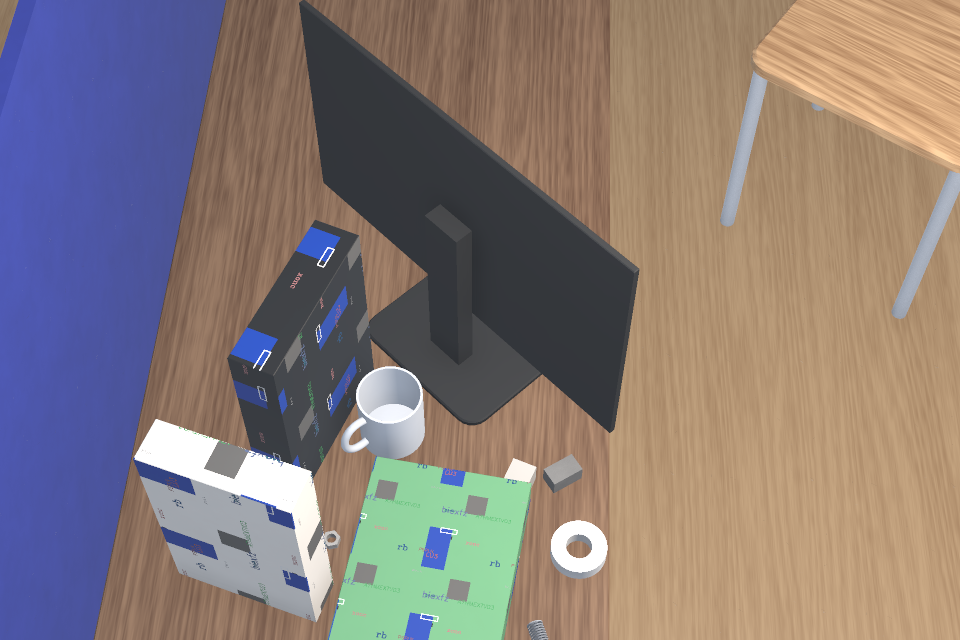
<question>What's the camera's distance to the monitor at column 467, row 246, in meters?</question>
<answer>about 1.74m</answer>
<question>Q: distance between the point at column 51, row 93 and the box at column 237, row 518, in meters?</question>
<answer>about 0.56m</answer>
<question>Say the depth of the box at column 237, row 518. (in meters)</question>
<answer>about 1.57m</answer>
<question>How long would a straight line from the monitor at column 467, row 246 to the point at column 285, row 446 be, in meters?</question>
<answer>about 0.32m</answer>
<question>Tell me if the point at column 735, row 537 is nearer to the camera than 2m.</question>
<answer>no</answer>
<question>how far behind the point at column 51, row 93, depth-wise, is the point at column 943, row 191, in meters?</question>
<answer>about 0.78m</answer>
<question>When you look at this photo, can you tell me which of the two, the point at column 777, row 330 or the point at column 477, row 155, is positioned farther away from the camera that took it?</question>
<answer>the point at column 777, row 330</answer>
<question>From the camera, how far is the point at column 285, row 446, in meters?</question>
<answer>about 1.73m</answer>
